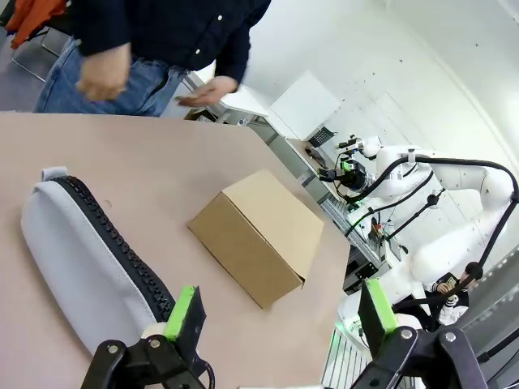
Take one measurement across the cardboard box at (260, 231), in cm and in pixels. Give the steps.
Actual span: about 17.7 cm
Edge pixels: (221, 191), (305, 278)
Span in the image = sqrt((305 - 221)^2 + (278 - 191)^2) = 121 px
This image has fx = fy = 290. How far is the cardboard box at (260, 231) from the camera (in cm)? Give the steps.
Distance from the camera = focal length * actual span / span in the image = 290 * 17.7 / 121 = 42.4 cm
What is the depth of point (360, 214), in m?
1.958
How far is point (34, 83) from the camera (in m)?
1.425
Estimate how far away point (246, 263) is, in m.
0.433
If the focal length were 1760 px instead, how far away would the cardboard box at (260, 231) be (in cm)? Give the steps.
Distance from the camera = focal length * actual span / span in the image = 1760 * 17.7 / 121 = 257.5 cm
